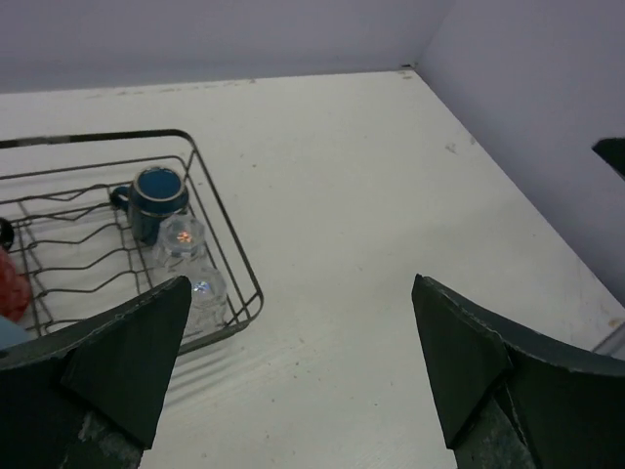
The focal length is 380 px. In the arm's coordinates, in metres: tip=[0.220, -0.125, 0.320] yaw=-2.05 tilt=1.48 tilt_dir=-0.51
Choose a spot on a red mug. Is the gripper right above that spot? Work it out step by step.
Red mug: at (14, 283)
Where the gripper would land: (218, 433)
Error right in the picture ≈ -0.207 m
Error up in the picture ≈ 0.105 m
Picture right, in the arm's axes = (cos(yaw), sin(yaw)) = (cos(-2.05), sin(-2.05)) = (-0.461, -0.887)
Picture up, in the arm's axes = (-sin(yaw), cos(yaw)) = (0.887, -0.461)
Move = error right * picture right + error up * picture up = -0.207 * (-0.461, -0.887) + 0.105 * (0.887, -0.461) = (0.189, 0.135) m
Goal = tip + move = (0.220, -0.125) + (0.189, 0.135) = (0.409, 0.010) m
Distance to move = sqrt(0.189^2 + 0.135^2) = 0.232 m
Lined up (within 0.02 m)? 0.232 >= 0.02, so no
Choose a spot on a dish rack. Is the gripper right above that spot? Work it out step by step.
Dish rack: at (83, 263)
Where the gripper would land: (218, 433)
Error right in the picture ≈ -0.179 m
Error up in the picture ≈ 0.169 m
Picture right, in the arm's axes = (cos(yaw), sin(yaw)) = (cos(-2.05), sin(-2.05)) = (-0.461, -0.887)
Picture up, in the arm's axes = (-sin(yaw), cos(yaw)) = (0.887, -0.461)
Move = error right * picture right + error up * picture up = -0.179 * (-0.461, -0.887) + 0.169 * (0.887, -0.461) = (0.232, 0.081) m
Goal = tip + move = (0.220, -0.125) + (0.232, 0.081) = (0.452, -0.044) m
Distance to move = sqrt(0.232^2 + 0.081^2) = 0.246 m
Lined up (within 0.02 m)? 0.246 >= 0.02, so no
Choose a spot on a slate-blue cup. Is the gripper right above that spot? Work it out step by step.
Slate-blue cup: at (157, 194)
Where the gripper would land: (218, 433)
Error right in the picture ≈ -0.103 m
Error up in the picture ≈ 0.205 m
Picture right, in the arm's axes = (cos(yaw), sin(yaw)) = (cos(-2.05), sin(-2.05)) = (-0.461, -0.887)
Picture up, in the arm's axes = (-sin(yaw), cos(yaw)) = (0.887, -0.461)
Move = error right * picture right + error up * picture up = -0.103 * (-0.461, -0.887) + 0.205 * (0.887, -0.461) = (0.229, -0.003) m
Goal = tip + move = (0.220, -0.125) + (0.229, -0.003) = (0.449, -0.128) m
Distance to move = sqrt(0.229^2 + (-0.003)^2) = 0.229 m
Lined up (within 0.02 m)? 0.229 >= 0.02, so no
